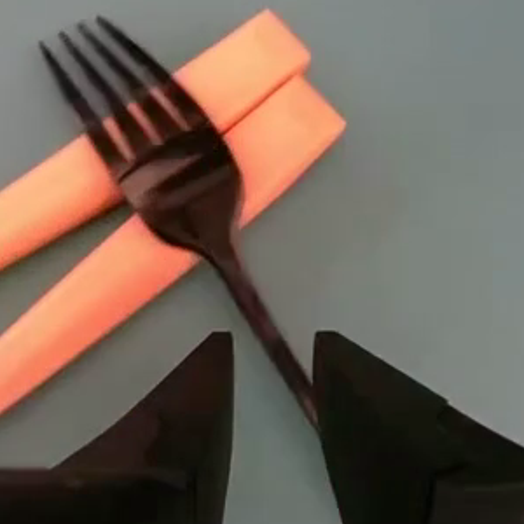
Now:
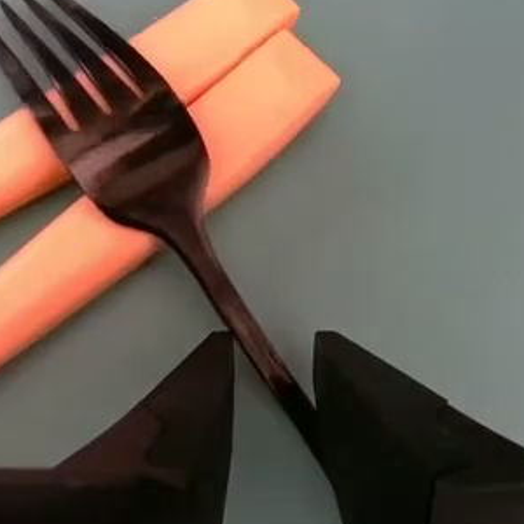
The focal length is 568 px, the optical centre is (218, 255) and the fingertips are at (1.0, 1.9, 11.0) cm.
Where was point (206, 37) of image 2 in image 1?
[235, 77]
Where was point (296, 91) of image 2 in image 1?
[308, 132]
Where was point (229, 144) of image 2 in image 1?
[258, 169]
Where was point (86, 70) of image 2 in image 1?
[136, 102]
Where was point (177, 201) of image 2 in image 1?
[214, 219]
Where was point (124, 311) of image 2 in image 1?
[167, 321]
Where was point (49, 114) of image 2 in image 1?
[106, 141]
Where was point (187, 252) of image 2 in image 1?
[223, 266]
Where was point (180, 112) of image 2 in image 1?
[216, 139]
